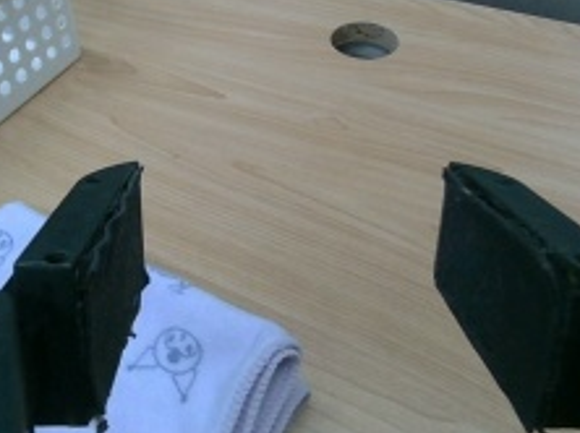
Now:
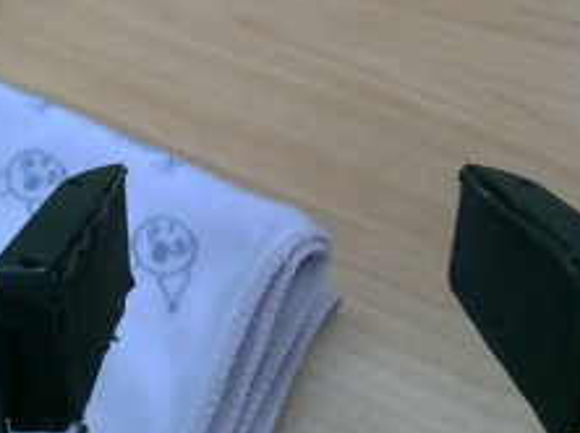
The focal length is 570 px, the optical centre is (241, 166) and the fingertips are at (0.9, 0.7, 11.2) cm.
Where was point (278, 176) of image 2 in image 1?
[263, 293]
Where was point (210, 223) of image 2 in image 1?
[211, 333]
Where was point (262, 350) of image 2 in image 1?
[250, 430]
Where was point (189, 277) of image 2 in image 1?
[196, 375]
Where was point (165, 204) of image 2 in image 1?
[178, 319]
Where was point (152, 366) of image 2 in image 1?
out of view
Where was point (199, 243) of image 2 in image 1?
[204, 349]
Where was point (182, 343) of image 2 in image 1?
[191, 426]
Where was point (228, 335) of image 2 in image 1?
[225, 418]
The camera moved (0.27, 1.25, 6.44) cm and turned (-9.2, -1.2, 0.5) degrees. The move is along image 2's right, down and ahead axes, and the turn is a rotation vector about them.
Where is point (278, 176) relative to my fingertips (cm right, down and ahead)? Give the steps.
In image 1: (263, 293)
Lens distortion: small, but there's too little parallax to triangulate reliably
Depth ≈ 21.2 cm
Right of the camera = (x - centre x) * depth / focal length = (278 - 241) * 21.2 / 570 = 1.4 cm
Down from the camera = (y - centre y) * depth / focal length = (176 - 166) * 21.2 / 570 = 0.4 cm
Offset = (right, down, depth) - fingertips = (1.4, 0.4, 21.2) - (0.9, 0.7, 11.2) = (0.5, -0.3, 10.0) cm
Between the fingers? no
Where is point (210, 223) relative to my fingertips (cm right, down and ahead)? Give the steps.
In image 1: (211, 333)
Lens distortion: small
Corrected for the turn = (211, 333) rotated by (9.2, 1.2, -0.5) degrees = (225, 237)
Parallax in x = 225 - 210 = 15 px
Pixels from centre = 225 - 241 = -16 px
Depth = (focal length * move right - pixels from centre * move ahead) / parallax = (570 * 0.27 - (-16) * 6.44) / 15 = (153.9 - (-103.04)) / 15 = 256.94 / 15 = 17.1 cm
Right of the camera = (x - centre x) * depth / focal length = (210 - 241) * 17.1 / 570 = -0.9 cm
Down from the camera = (y - centre y) * depth / focal length = (223 - 166) * 17.1 / 570 = 1.7 cm
Offset = (right, down, depth) - fingertips = (-0.9, 1.7, 17.1) - (0.9, 0.7, 11.2) = (-1.8, 1.0, 5.9) cm
Between the fingers? no
